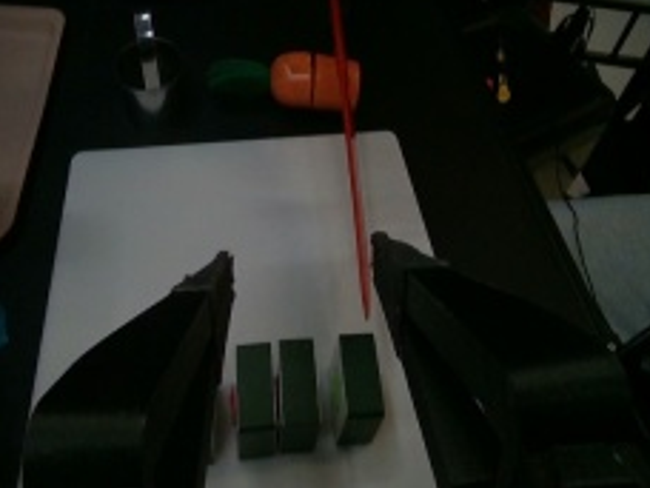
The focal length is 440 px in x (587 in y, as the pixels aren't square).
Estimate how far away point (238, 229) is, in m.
0.299
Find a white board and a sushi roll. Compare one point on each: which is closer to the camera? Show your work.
White board: at (186, 212), depth ≈ 30.4 cm
Sushi roll: at (300, 392), depth ≈ 21.5 cm
Depths: 21.5 < 30.4
Answer: sushi roll
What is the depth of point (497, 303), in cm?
9.2
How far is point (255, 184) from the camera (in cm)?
32.0
